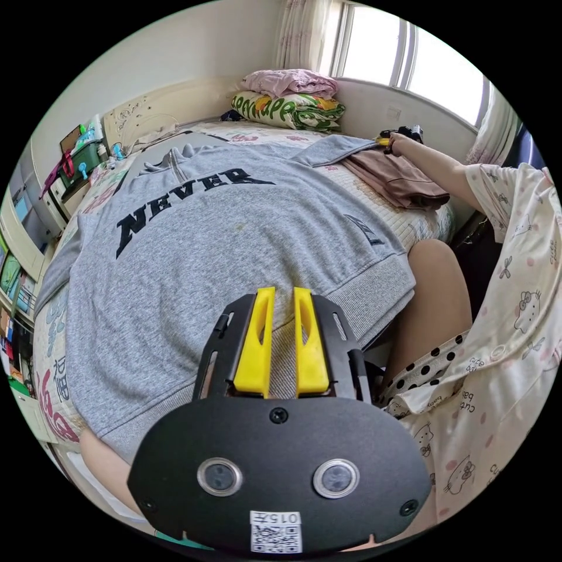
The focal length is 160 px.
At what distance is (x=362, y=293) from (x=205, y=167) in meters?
0.59

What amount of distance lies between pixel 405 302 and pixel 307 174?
45.8cm

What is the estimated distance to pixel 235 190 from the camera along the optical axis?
0.35 metres

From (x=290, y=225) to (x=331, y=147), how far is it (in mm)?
580

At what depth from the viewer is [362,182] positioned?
0.51 meters

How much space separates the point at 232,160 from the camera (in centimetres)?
46.2

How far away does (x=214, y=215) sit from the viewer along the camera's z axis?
0.31m

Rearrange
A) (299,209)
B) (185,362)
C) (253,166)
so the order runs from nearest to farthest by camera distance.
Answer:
(185,362), (299,209), (253,166)

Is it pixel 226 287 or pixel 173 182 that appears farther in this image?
pixel 173 182

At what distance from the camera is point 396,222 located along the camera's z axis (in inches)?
15.72

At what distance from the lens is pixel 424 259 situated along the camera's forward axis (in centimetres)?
30.7

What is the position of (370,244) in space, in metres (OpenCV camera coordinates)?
(0.171, -0.081, 0.289)

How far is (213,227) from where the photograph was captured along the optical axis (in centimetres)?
29.4

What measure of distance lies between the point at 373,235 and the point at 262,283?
0.27 m

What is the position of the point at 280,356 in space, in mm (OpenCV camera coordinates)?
(-3, 86, 191)

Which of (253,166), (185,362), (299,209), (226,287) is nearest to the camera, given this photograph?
(185,362)

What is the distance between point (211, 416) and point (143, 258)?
0.33 m

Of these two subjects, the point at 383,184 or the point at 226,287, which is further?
the point at 383,184

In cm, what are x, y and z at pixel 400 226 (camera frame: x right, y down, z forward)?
(34.9, -17.6, 39.4)

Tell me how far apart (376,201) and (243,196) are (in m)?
0.41

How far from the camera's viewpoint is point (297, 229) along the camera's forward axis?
298 millimetres

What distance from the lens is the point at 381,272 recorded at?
26.5cm

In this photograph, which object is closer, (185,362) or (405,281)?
(185,362)
